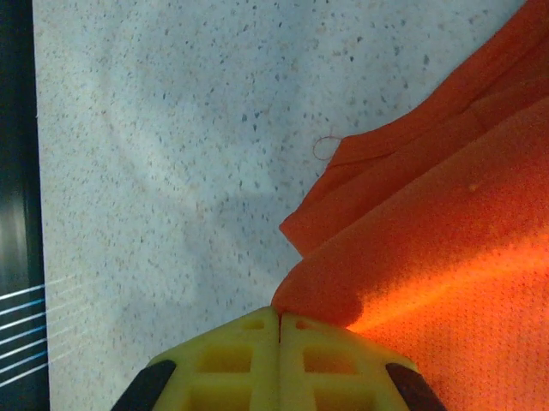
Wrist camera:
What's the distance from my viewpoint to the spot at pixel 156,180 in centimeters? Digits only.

23.8

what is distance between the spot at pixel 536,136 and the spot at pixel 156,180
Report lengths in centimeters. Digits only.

21.4

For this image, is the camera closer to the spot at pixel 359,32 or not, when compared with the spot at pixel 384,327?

no

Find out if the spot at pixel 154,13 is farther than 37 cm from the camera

no

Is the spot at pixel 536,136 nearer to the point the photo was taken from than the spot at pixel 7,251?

yes

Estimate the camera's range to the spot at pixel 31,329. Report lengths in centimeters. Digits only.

39.0

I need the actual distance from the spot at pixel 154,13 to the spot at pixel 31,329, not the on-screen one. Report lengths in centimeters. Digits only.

38.5

